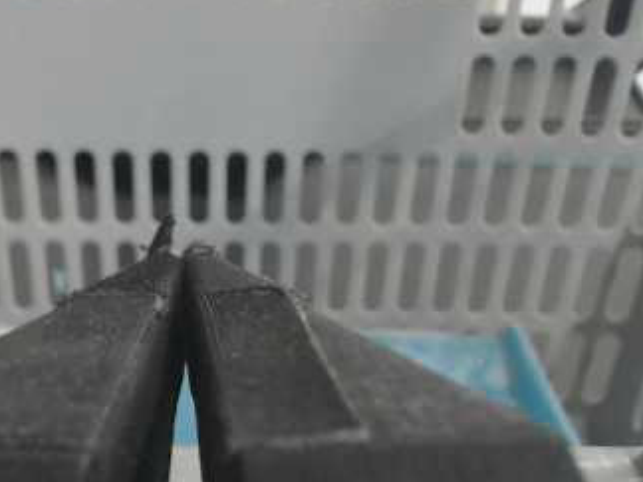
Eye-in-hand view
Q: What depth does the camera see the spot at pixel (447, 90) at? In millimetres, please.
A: 511
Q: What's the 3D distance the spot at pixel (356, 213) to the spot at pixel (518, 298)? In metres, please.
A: 0.087
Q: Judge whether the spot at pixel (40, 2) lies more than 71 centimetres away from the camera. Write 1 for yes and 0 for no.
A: 0
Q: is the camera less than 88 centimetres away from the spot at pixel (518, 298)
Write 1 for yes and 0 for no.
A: 1
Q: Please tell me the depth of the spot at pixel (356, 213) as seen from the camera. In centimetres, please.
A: 55.1
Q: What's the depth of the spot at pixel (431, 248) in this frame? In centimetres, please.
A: 55.7
